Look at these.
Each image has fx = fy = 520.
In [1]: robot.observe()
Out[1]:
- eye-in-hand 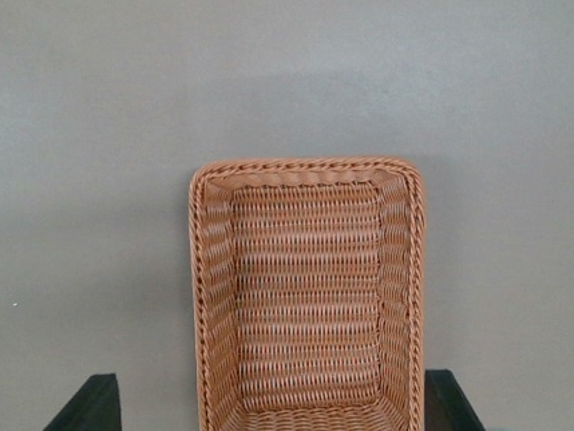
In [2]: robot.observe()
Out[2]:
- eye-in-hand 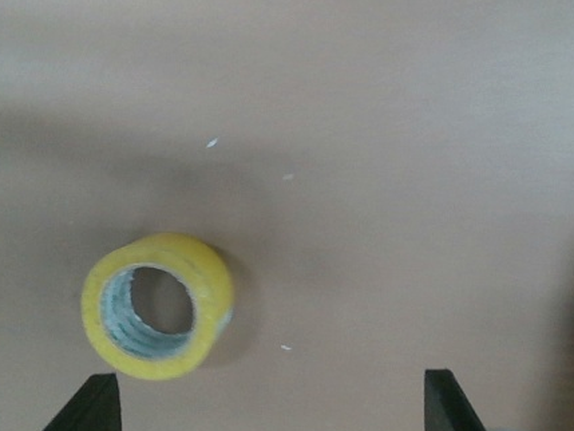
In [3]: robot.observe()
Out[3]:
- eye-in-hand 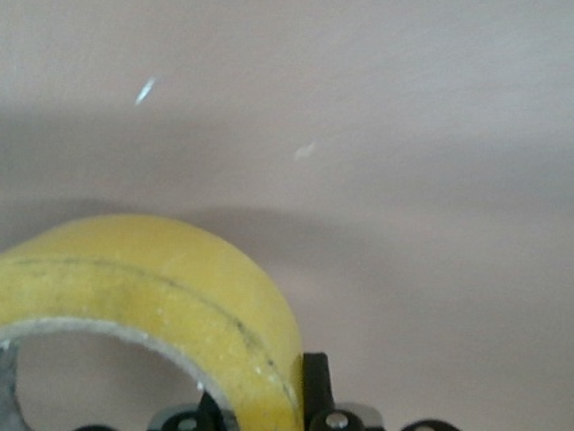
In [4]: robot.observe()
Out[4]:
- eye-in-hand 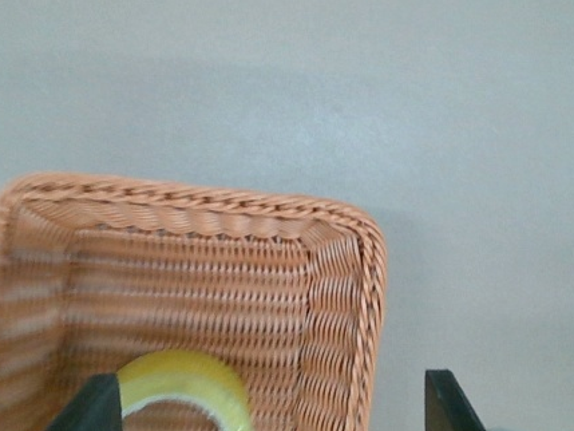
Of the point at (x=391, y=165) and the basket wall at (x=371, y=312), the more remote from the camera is the point at (x=391, y=165).
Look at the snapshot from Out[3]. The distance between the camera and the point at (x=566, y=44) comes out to 209 mm.
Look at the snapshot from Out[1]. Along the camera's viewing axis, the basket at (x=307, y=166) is 529 mm out.
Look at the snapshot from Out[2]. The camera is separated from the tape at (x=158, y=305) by 450 mm.
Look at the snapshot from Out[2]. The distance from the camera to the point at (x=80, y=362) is 473 mm.
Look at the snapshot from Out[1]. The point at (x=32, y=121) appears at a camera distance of 591 mm.
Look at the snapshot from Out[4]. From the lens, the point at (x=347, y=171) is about 387 mm away.
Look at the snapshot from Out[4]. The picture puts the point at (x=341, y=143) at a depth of 385 mm.
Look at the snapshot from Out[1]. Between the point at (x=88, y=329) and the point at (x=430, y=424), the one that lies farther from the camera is the point at (x=88, y=329).
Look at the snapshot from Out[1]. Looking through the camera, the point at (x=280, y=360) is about 624 mm away.
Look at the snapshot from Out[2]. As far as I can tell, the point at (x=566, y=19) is 360 mm from the camera.
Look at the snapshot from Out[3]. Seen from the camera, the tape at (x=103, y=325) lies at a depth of 115 mm.
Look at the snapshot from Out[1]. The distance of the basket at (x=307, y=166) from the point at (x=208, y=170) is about 102 mm.
